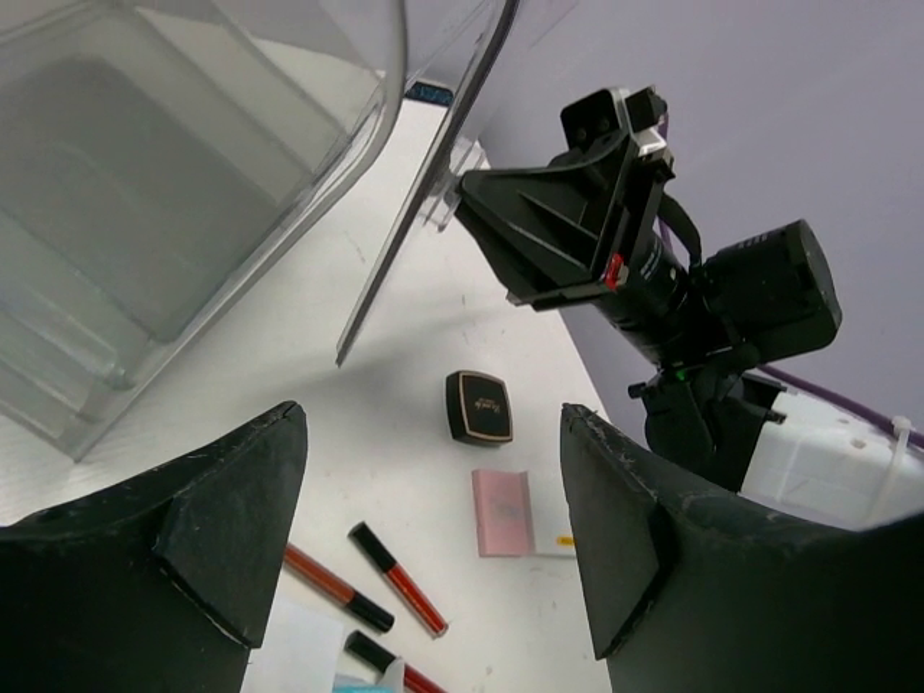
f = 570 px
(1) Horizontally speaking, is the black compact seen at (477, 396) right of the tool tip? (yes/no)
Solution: yes
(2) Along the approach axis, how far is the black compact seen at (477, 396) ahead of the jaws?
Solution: 21.8 centimetres forward.
